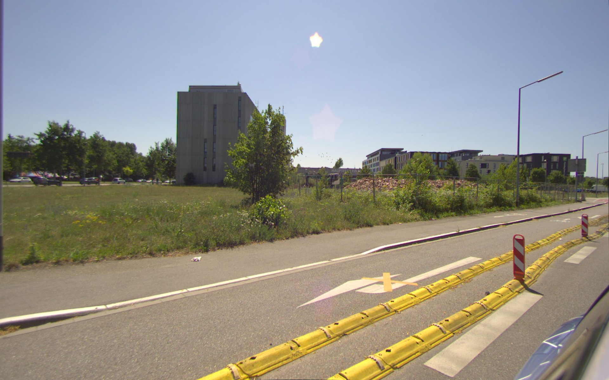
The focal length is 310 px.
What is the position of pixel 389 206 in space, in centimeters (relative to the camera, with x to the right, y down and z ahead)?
(429, 93, 1515)

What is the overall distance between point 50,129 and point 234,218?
192 ft

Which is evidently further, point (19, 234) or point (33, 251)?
point (19, 234)

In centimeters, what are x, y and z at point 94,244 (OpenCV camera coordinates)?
(-429, 117, 657)

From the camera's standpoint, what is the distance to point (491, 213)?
16.9m

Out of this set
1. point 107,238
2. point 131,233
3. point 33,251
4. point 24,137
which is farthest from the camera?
point 24,137

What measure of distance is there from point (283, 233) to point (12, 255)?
5.49m

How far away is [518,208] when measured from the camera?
2151cm

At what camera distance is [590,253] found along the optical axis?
7.24m

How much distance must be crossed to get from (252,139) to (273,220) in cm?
921

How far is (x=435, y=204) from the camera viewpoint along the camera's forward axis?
15.4m

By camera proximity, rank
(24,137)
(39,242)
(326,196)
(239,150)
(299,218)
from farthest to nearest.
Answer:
1. (24,137)
2. (326,196)
3. (239,150)
4. (299,218)
5. (39,242)

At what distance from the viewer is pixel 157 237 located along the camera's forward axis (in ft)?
24.2

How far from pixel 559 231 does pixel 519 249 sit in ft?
19.2

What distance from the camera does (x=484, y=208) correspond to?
708 inches

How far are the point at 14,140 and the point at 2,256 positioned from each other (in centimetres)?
9210

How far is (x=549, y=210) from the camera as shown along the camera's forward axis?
21.6m

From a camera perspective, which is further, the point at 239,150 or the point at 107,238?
the point at 239,150

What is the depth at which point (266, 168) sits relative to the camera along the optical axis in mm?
16328

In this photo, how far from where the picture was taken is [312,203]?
20.0 metres

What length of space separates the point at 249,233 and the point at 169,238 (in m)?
1.90

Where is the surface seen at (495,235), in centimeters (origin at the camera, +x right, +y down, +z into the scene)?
(626, 150, 1010)

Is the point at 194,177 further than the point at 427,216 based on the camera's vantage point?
Yes
